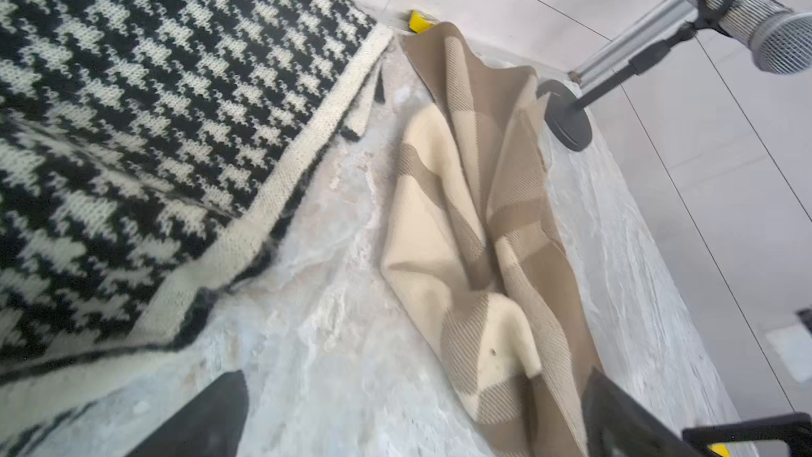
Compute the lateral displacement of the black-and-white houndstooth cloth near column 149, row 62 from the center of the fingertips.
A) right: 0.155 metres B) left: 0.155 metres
B
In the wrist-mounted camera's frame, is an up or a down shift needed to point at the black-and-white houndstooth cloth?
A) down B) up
B
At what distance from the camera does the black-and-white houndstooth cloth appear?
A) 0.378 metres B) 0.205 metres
B
